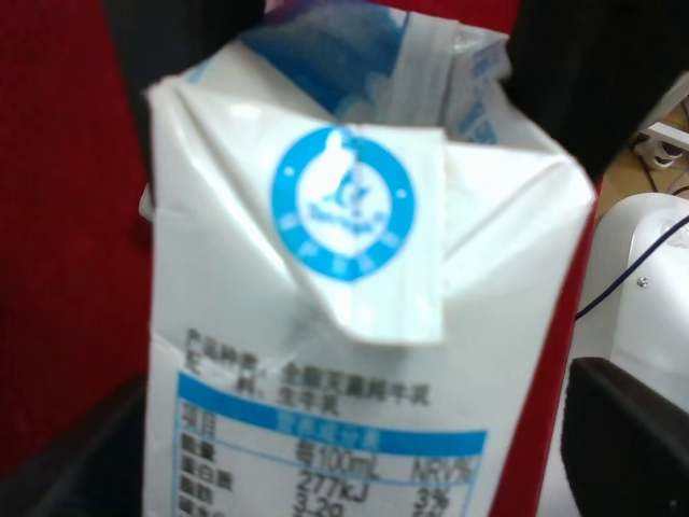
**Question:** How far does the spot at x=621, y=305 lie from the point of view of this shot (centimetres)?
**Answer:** ~60.3 centimetres

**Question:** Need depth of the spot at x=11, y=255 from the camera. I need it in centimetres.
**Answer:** ~36.6 centimetres

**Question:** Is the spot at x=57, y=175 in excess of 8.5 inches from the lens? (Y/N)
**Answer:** Y

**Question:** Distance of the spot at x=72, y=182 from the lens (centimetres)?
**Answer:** ~38.2 centimetres

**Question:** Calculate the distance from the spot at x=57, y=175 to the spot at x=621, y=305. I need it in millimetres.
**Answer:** ~480 millimetres

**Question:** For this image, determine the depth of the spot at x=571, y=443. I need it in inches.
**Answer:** ~4.6 inches

